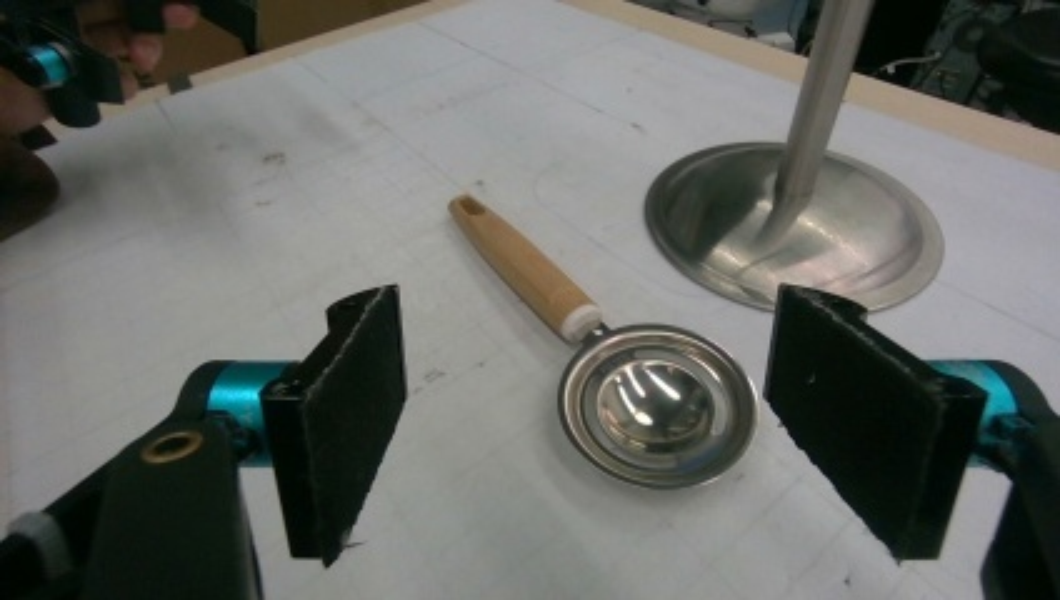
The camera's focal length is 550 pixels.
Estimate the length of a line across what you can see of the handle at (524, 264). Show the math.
Real size ≈ 2.1 cm
Edge pixels: (508, 281), (539, 250)
Apparent size = sqrt((539 - 508)^2 + (281 - 250)^2) = 44 px
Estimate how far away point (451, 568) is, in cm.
17.7
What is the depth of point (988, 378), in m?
0.07
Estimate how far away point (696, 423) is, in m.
0.20
